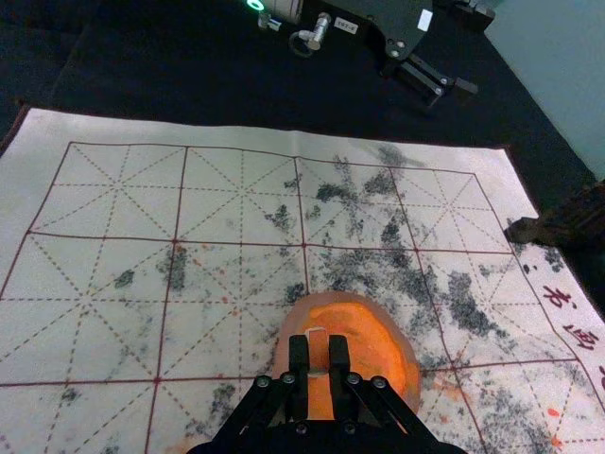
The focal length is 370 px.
1. Need the closer of the point at (308,33) and the small orange-ended block at (319,351) to the camera. Use a full sentence.
Out of the point at (308,33) and the small orange-ended block at (319,351), closest to the camera is the small orange-ended block at (319,351).
2. Between the point at (186,278) and the point at (144,369), which is nearer the lens? Use a full sentence.
Out of the point at (144,369) and the point at (186,278), closest to the camera is the point at (144,369).
3. Range to the point at (218,235)? Use a full sentence.
The depth of the point at (218,235) is 288 mm.
4. What distance separates the point at (433,131) from the camera? Use a full sentence.
The point at (433,131) sits 426 mm from the camera.
5. distance camera the point at (349,150)
Use a full sentence.
The camera's distance to the point at (349,150) comes out to 377 mm.
6. How far does the point at (218,235) sit from the small orange-ended block at (319,351)? Use a full sentence.
The distance separating the small orange-ended block at (319,351) and the point at (218,235) is roughly 159 mm.
7. distance camera the point at (581,320)
Use a full sentence.
Seen from the camera, the point at (581,320) lies at a depth of 304 mm.
